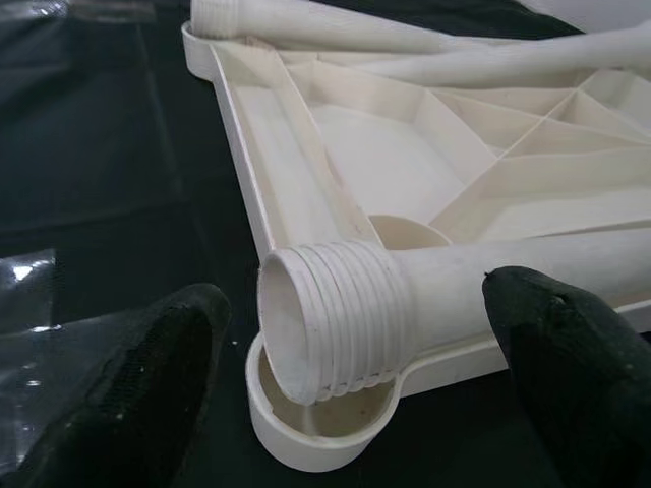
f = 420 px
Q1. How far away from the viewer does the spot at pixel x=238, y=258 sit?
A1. about 0.244 metres

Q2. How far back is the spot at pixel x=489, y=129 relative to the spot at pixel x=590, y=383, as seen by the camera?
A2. about 0.291 metres

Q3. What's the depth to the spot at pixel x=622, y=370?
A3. about 0.062 metres

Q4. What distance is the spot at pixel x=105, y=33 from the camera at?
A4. about 0.435 metres

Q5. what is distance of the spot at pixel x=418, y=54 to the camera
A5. about 0.404 metres

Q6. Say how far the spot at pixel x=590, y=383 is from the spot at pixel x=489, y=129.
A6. about 0.330 metres

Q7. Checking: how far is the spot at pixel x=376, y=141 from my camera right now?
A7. about 0.334 metres

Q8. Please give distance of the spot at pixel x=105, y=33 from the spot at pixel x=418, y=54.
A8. about 0.324 metres

